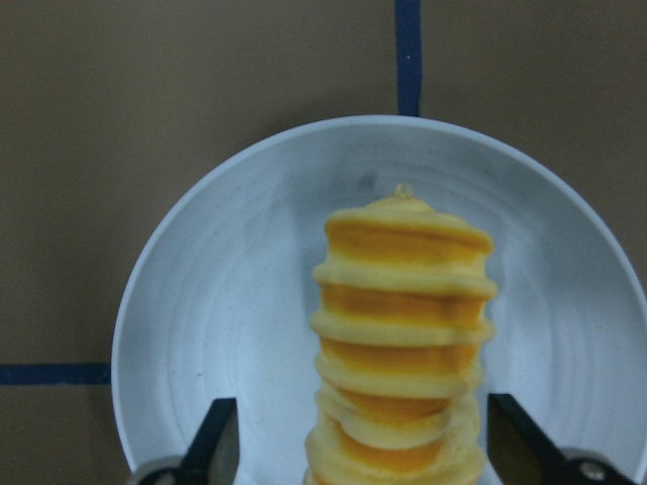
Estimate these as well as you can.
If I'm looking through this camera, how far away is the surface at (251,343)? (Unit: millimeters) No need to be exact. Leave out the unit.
200
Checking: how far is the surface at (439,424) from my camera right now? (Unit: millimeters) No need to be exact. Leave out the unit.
151
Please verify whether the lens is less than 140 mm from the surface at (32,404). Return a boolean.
false
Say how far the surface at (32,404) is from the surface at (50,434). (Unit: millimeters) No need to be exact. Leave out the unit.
16
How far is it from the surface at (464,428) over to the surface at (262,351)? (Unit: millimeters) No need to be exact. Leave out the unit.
87
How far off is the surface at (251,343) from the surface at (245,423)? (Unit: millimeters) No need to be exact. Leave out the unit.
71
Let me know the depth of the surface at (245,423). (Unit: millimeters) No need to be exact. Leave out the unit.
130
